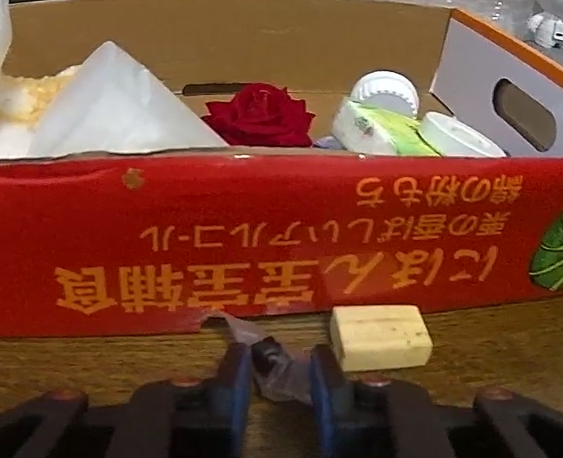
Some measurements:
The surface at <234, 128> further away than the surface at <413, 239>? Yes
The surface at <458, 277> further away than the surface at <358, 451>? Yes
The surface at <215, 360> further away than the surface at <194, 49>? No
Estimate the true distance between the surface at <358, 451> and the surface at <435, 11>. Report lengths in mm. Leave out the unit. 347
In this photo, does the surface at <435, 11> lie less than 170 millimeters from the point the shot was taken from? No
Work out how far the surface at <215, 360> is from the surface at <458, 277>. Report lengths in mm. Leave out the unit. 93
Between the surface at <413, 239> and the surface at <194, 49>, how far is it in mm? Leave out the unit. 237
